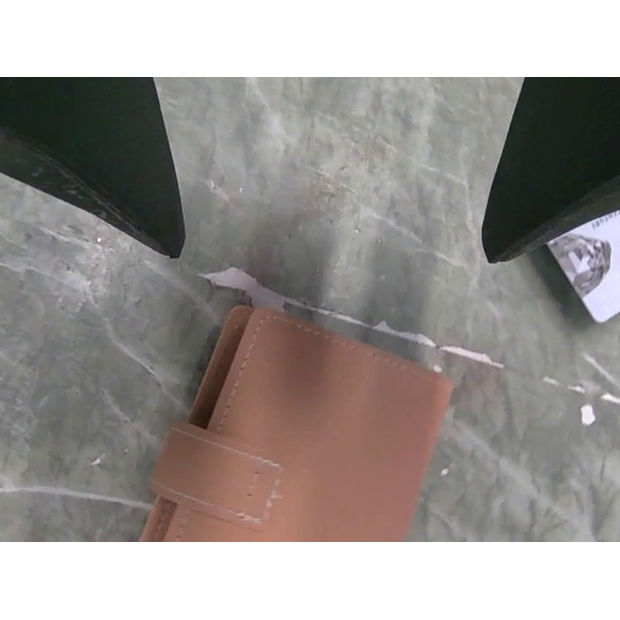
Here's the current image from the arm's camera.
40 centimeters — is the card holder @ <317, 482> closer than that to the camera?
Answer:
Yes
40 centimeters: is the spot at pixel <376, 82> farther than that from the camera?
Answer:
No
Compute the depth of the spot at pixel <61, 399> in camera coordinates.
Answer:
17.5 centimeters
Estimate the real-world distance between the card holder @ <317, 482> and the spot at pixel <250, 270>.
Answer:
7.7 centimeters
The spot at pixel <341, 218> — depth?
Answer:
19.9 centimeters
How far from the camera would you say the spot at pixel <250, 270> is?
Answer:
19.1 centimeters
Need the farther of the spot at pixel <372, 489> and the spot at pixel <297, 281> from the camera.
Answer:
The spot at pixel <297, 281>
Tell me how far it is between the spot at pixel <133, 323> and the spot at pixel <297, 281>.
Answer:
5.9 centimeters
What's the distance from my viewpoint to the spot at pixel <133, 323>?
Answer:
18.3 centimeters
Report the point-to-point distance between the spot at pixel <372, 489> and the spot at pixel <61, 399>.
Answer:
10.6 centimeters
